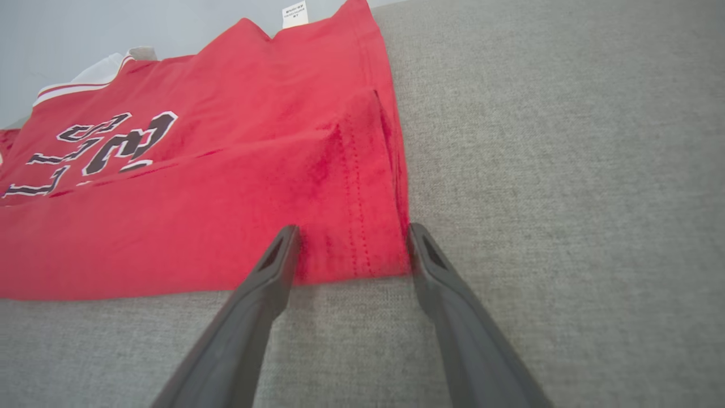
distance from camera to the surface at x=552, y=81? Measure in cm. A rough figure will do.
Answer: It's roughly 14 cm from the lens.
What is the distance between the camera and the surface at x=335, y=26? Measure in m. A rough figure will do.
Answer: 0.23 m or so.
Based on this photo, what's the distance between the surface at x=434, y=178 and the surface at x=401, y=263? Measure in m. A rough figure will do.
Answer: I'd say 0.04 m.
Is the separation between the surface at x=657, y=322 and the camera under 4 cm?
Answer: no
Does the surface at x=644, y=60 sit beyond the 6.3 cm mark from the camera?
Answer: yes
